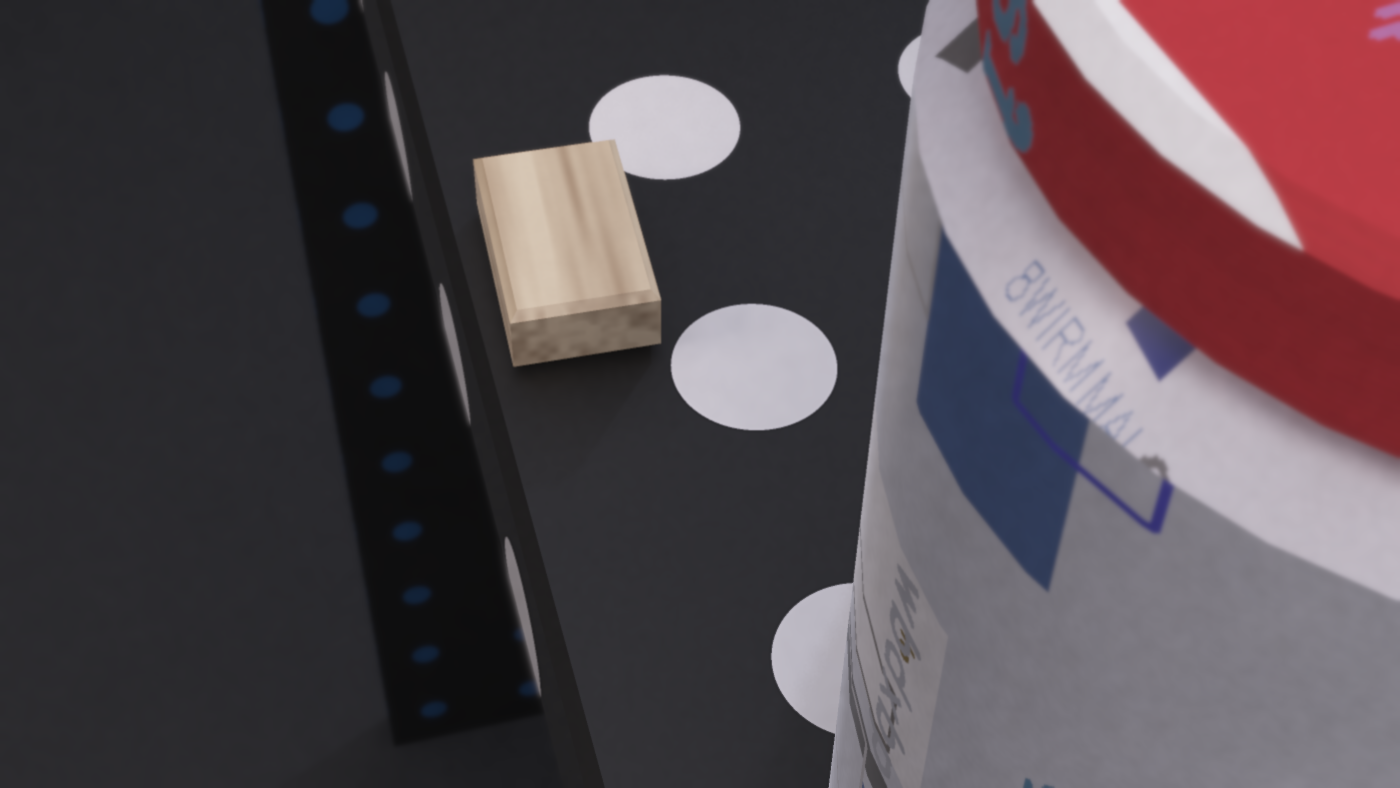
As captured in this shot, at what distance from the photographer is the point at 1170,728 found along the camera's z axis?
140 mm

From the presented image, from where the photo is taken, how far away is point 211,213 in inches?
56.81

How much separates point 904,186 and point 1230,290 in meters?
0.038

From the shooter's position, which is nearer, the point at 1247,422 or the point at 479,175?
the point at 1247,422

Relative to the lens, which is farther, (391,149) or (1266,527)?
(391,149)

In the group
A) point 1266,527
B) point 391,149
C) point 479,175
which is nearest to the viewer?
point 1266,527

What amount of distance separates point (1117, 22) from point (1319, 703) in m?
0.042

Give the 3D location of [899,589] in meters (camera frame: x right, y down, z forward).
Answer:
(0.015, 0.015, 0.166)

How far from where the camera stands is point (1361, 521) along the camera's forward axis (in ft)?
0.395

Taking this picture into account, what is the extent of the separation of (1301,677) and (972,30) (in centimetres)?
4.7

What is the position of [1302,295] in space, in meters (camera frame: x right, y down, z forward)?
(0.031, -0.005, 0.114)

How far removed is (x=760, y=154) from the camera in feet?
1.032

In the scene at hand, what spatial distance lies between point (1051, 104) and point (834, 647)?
5.63 inches

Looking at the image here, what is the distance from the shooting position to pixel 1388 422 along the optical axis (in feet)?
0.380

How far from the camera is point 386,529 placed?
1038 mm

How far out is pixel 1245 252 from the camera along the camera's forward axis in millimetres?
115

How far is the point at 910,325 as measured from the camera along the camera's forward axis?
151 mm

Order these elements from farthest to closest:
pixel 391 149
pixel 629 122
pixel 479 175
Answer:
pixel 391 149 > pixel 629 122 > pixel 479 175

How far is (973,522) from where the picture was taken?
0.147 meters

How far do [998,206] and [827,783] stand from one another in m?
0.127

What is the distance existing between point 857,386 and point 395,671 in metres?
0.875

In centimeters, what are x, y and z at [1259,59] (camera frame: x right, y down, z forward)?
(3.0, -1.8, 11.8)
